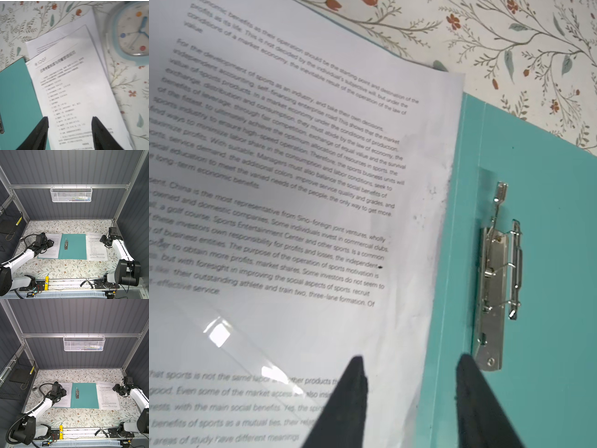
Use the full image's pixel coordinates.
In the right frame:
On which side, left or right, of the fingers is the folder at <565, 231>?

right

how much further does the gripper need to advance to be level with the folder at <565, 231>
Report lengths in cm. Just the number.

19.1

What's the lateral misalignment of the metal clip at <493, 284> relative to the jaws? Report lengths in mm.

68 right

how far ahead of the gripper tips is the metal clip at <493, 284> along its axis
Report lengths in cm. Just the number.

12.5

